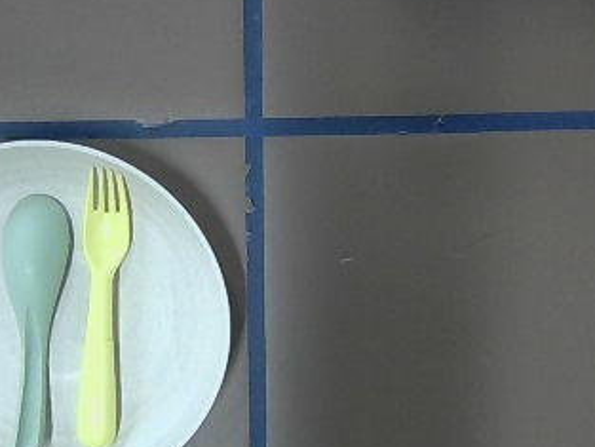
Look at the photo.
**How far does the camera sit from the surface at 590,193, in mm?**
492 millimeters

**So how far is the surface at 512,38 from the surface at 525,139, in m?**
0.054 meters

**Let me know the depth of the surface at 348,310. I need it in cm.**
50.0 centimeters

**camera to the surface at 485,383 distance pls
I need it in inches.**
19.9 inches

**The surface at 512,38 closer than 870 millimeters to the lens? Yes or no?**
Yes

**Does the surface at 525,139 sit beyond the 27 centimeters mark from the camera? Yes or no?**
Yes

